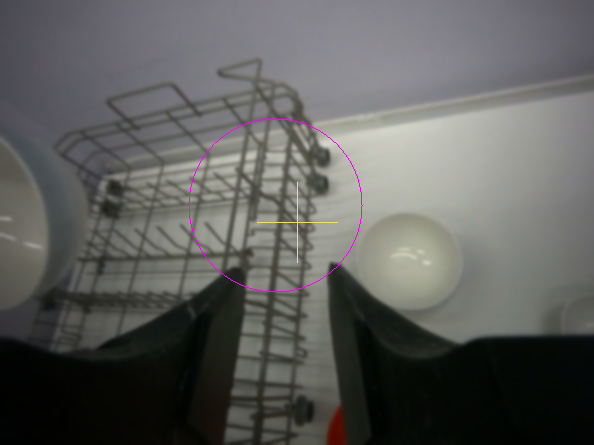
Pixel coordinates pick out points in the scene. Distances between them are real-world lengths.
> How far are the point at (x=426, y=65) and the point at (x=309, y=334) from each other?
Approx. 41.7 cm.
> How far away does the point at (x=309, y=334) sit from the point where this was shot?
Approx. 51.6 cm.
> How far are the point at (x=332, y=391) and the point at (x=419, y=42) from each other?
Approx. 47.5 cm.
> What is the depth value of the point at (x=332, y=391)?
Approx. 47.5 cm.
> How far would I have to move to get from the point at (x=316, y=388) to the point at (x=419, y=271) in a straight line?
Approx. 20.6 cm.
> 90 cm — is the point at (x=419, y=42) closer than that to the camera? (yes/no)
Yes.
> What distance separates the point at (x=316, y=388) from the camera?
Approx. 48.4 cm.
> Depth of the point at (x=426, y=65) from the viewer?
Approx. 52.0 cm.
